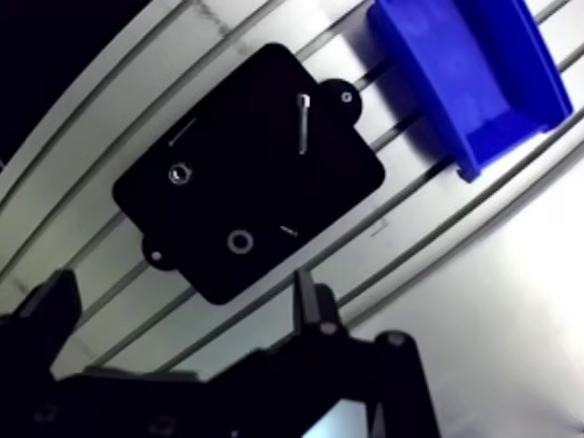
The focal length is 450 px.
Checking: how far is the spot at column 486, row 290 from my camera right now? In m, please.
About 0.407 m.
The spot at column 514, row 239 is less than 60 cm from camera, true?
yes
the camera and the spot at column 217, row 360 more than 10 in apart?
yes
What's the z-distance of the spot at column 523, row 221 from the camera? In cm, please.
I'd estimate 38.7 cm.
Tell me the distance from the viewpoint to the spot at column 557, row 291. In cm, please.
Maybe 40.7 cm.
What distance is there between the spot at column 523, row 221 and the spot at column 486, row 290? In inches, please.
Best guess: 3.0 in.
